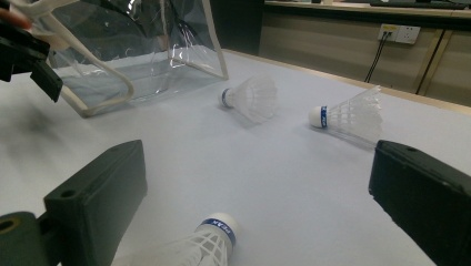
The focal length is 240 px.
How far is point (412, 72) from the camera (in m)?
1.249
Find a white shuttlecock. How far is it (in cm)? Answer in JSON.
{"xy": [250, 96], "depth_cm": 31.1}
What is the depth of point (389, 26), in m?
1.238
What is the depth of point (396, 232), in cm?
16.9
